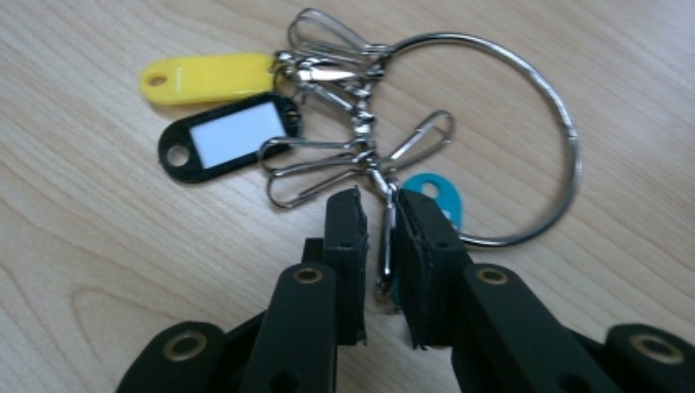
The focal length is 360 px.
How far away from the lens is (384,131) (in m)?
0.131

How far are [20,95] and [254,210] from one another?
9.0cm

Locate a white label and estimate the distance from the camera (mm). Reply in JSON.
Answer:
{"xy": [228, 140], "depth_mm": 120}

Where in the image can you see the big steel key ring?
(525, 130)

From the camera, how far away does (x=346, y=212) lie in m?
0.088

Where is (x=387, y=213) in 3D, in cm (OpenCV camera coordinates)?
(1.1, 0.5, 9.9)

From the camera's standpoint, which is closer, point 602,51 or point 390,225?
point 390,225

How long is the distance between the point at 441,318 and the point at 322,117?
0.084 metres

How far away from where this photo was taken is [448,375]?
0.108m

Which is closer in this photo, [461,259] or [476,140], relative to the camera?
[461,259]

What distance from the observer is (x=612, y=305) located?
0.395ft

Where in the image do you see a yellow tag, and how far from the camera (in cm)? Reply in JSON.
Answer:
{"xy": [204, 77], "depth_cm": 12.4}

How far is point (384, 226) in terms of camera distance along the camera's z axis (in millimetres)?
98

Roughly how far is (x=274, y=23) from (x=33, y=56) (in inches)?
3.39

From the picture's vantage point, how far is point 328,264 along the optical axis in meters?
0.074

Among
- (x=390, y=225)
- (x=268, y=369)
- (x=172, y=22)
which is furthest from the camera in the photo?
(x=172, y=22)

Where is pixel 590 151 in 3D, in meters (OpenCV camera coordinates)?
(0.096, -0.018, 0.140)

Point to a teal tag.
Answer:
[440,197]

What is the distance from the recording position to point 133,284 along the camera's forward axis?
0.106 metres

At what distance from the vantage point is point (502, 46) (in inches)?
5.91
